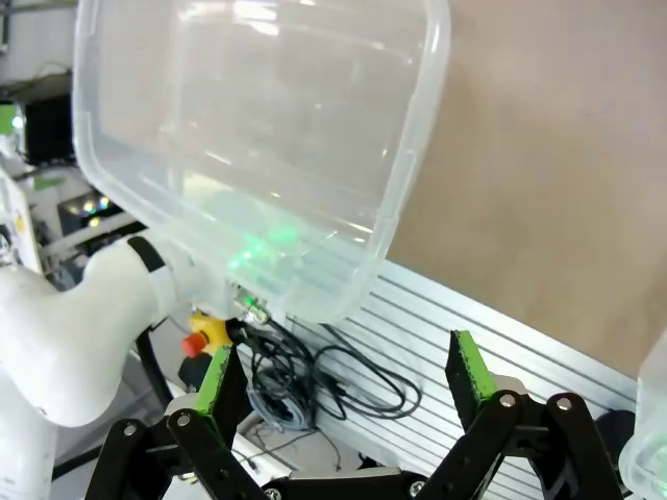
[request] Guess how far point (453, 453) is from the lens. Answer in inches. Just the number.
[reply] 3.0
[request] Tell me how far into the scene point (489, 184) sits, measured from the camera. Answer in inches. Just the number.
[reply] 9.8
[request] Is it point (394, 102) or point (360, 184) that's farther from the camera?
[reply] point (360, 184)
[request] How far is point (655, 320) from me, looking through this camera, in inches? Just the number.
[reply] 8.0
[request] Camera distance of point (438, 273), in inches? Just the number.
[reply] 11.4
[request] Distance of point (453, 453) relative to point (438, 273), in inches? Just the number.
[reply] 8.8
